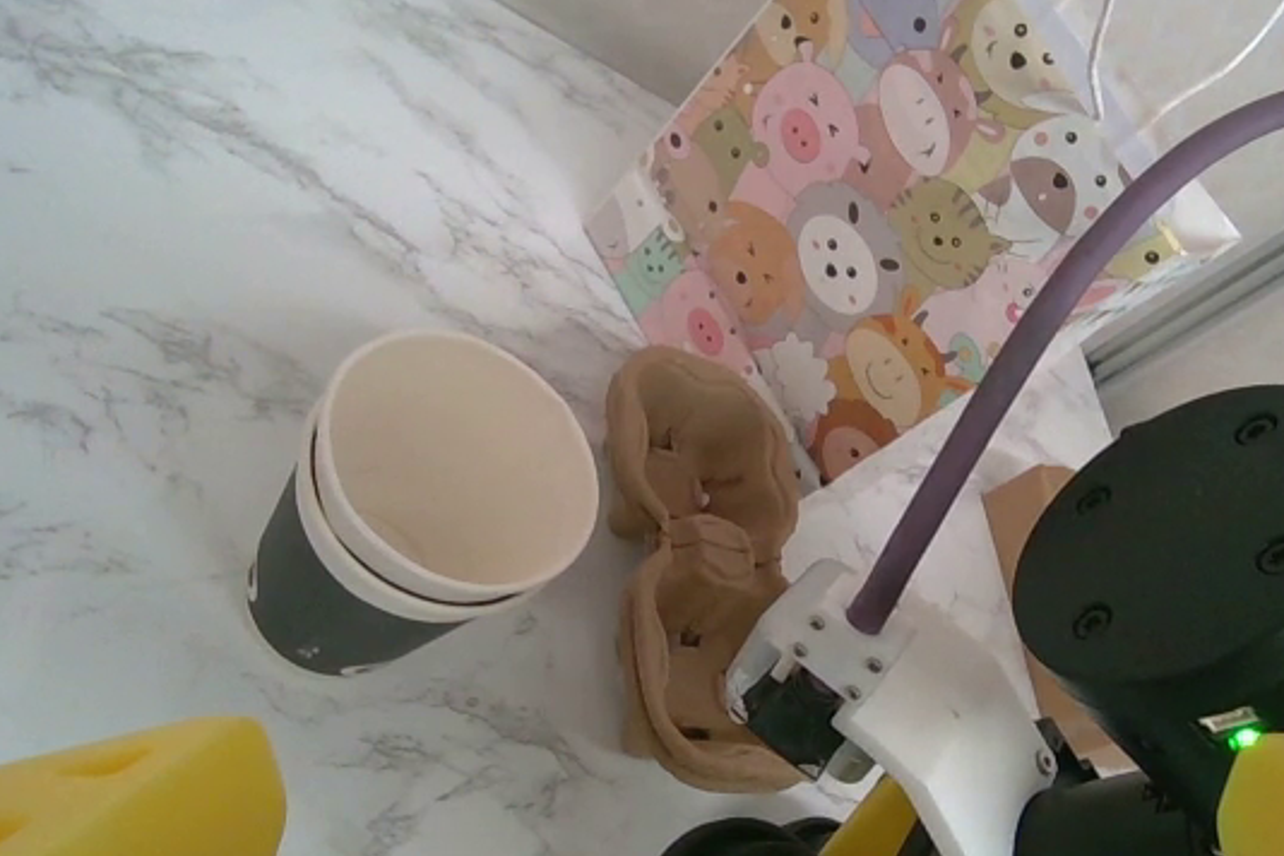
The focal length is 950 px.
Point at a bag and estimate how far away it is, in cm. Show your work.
Pixel: (847, 220)
Endpoints: (729, 367), (1021, 9)
Size in pixels = √((1021 − 729)² + (367 − 9)²) = 462 px
True size ≈ 22.6 cm
Depth = focal length × true size / size in pixels = 950 × 22.6 / 462 = 46.5 cm
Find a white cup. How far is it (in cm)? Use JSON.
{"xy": [455, 474], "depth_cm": 33.5}
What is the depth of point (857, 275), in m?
0.452
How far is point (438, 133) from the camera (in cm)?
51.9
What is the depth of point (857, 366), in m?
0.468
